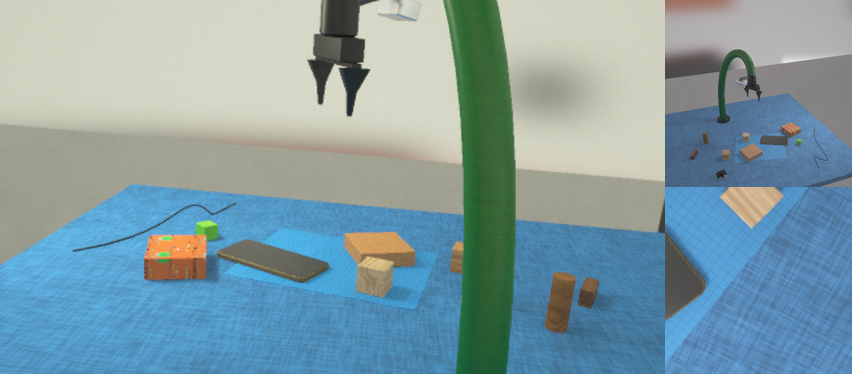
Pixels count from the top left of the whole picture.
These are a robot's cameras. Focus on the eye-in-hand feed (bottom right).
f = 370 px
Straight-line distance, the cube at pixel column 752, row 196 to pixel column 667, row 371: 0.207 m.
The z-distance from the camera to the cube at pixel column 752, row 196 is 0.312 m.
In camera coordinates, pixel column 819, row 225 has a depth of 0.363 m.
The estimated distance from pixel column 700, row 337 to pixel column 798, row 188 is 0.180 m.
